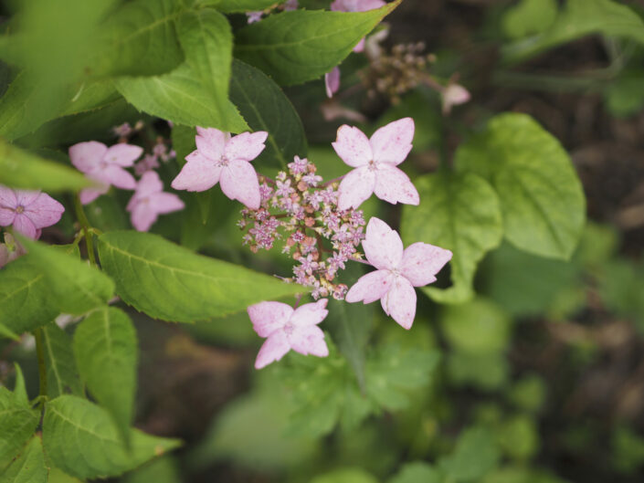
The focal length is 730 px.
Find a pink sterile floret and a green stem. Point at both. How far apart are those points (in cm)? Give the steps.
Pink sterile floret: pixel (395, 271), depth ~ 21.0 cm
Green stem: pixel (85, 229), depth ~ 21.4 cm
Difference across the image ~ 9.1 cm
Depth difference = 21.4 - 21.0 = 0.4 cm
Straight-line distance = sqrt(difference across the image**2 + depth difference**2) = sqrt(9.1**2 + 0.4**2) = 9.1 cm
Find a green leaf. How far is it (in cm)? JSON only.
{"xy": [181, 278], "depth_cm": 19.1}
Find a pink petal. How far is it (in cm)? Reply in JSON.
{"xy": [423, 263], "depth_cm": 21.0}
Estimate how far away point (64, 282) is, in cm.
18.3
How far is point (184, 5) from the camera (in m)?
0.191
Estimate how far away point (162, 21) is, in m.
0.188
